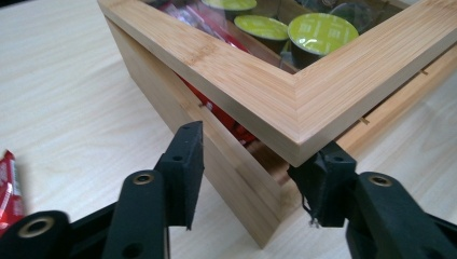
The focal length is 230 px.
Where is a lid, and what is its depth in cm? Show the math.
Location: (321, 31)
Opposite edges: (289, 33), (357, 33)
Size in the image = 357 - 289 = 68 px
Real size: about 5.1 cm
Depth = focal length * real size / size in the image = 230 * 5.1 / 68 = 17.2 cm
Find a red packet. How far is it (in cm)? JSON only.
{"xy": [12, 207], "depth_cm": 17.4}
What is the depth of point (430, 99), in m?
0.243
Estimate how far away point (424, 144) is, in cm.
21.3
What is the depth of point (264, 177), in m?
0.117
